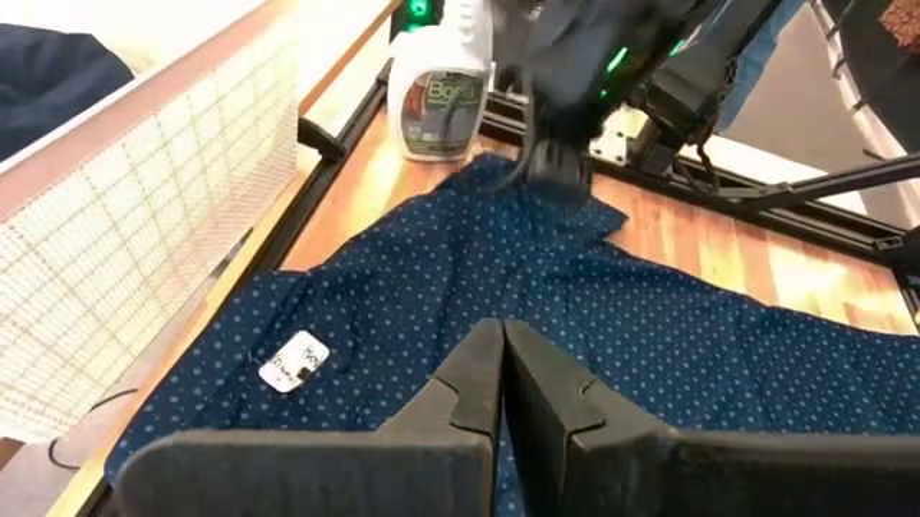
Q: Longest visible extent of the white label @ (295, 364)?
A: 51 mm
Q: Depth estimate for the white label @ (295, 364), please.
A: 382 mm
